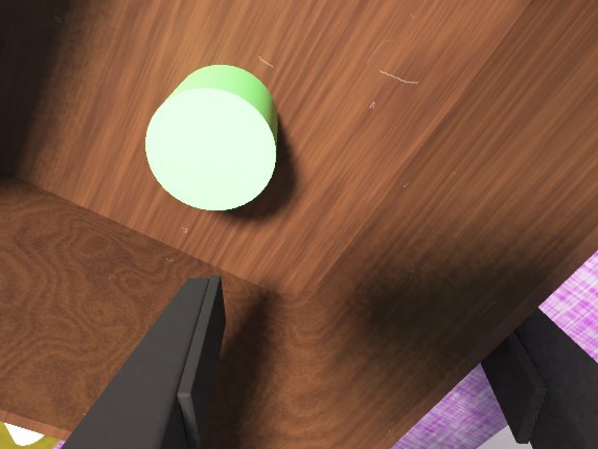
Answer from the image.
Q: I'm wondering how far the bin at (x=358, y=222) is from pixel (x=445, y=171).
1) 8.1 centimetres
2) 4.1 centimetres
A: 2)
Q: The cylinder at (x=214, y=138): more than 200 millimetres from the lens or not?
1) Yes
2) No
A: 2)
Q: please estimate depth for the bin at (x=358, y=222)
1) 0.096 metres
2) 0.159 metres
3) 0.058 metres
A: 2)
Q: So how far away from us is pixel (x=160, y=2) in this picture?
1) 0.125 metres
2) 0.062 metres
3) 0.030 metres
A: 1)
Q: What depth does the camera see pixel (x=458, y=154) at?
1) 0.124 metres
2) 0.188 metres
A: 1)
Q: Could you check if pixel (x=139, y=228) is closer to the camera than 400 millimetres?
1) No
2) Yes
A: 2)
